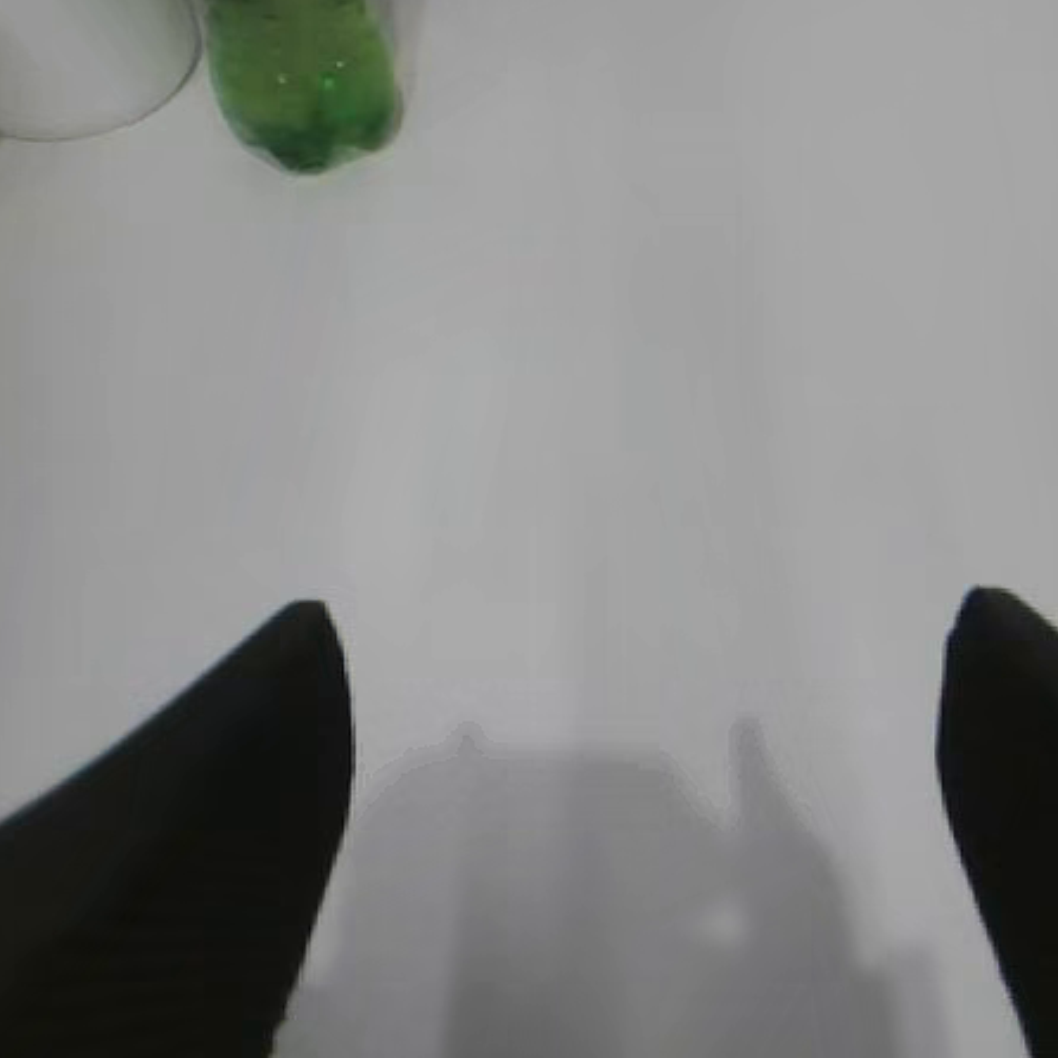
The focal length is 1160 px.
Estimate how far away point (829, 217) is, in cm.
36.3
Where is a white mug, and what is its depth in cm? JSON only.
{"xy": [32, 27], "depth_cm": 35.0}
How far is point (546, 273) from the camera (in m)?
0.351
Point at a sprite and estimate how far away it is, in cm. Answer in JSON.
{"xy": [292, 41], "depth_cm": 33.1}
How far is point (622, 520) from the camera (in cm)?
30.5
